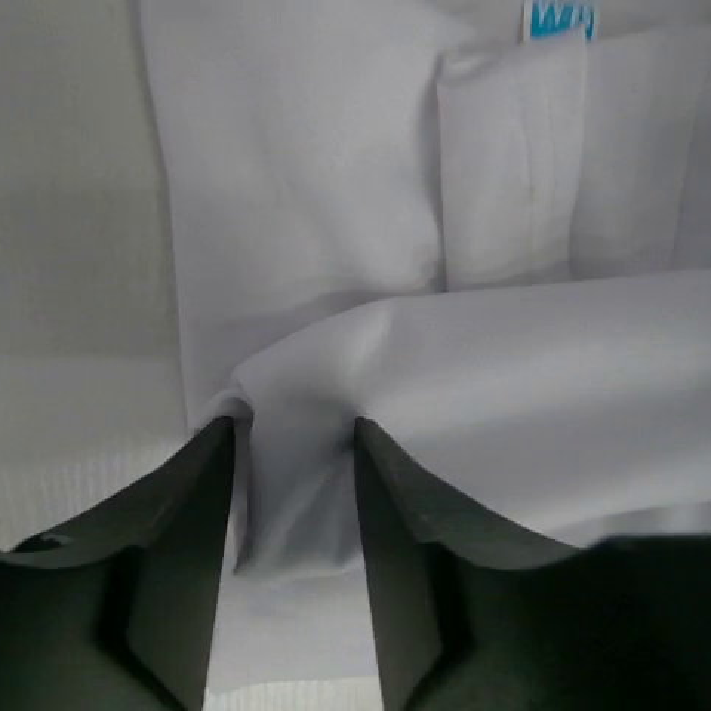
[request] Would the gripper have to move left or right to meet the small blue neck label?
[reply] right
[request] Figure out the distance from the fingertips to the white cloth located at (299,132). (in centimeters)
[reply] 8 cm
[request] If the hand keeps moving straight where it points, how far until the fingertips are level with the small blue neck label? (in centimeters)
[reply] 10 cm
